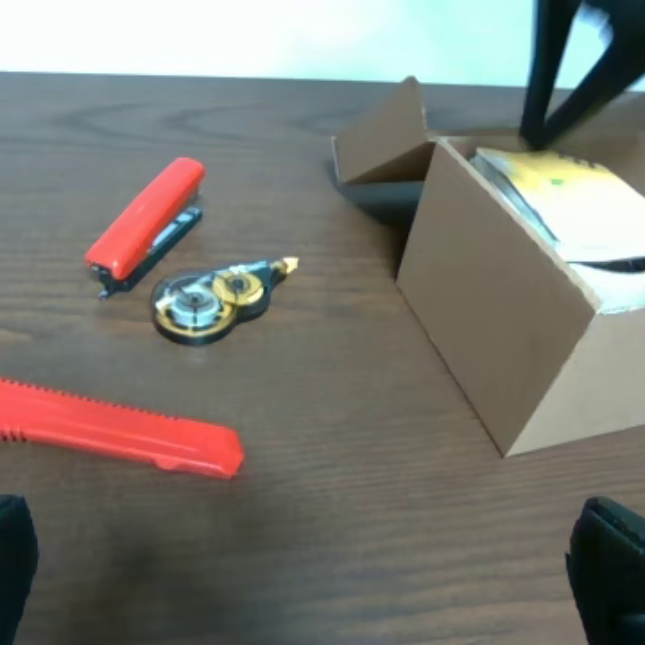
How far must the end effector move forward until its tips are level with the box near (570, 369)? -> around 5.3 inches
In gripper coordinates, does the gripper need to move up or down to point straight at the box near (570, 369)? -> down
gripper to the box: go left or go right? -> right
